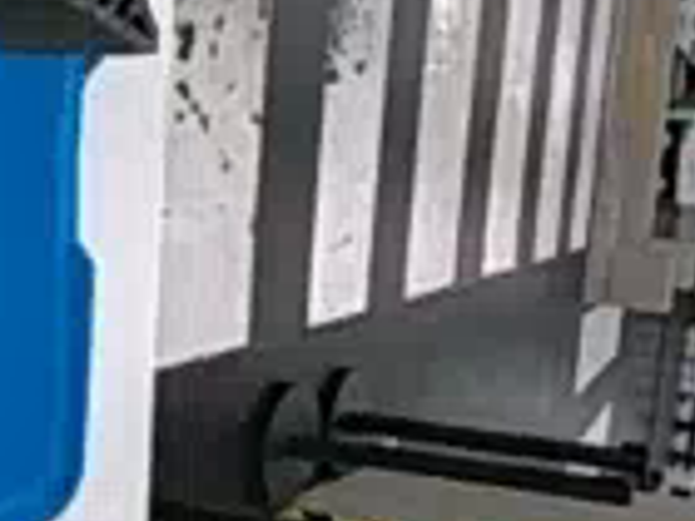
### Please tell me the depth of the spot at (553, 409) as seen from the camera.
616 cm.

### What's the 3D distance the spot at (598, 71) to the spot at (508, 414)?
225 cm.

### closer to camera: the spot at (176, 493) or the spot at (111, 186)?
The spot at (111, 186).

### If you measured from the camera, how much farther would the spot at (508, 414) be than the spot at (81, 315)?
464 cm.

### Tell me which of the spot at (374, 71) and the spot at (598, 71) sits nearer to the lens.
The spot at (374, 71).

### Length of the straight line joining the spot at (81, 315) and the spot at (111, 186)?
15 cm.

